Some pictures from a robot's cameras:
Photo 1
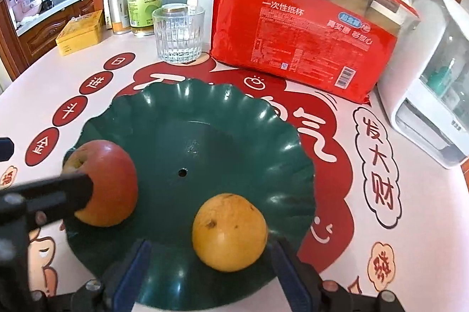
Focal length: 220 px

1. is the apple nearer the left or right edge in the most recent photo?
Left.
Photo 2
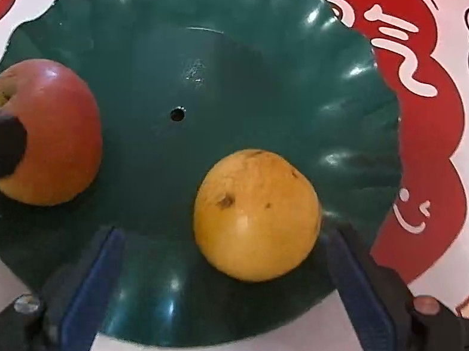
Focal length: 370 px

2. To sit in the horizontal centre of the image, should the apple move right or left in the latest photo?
Right.
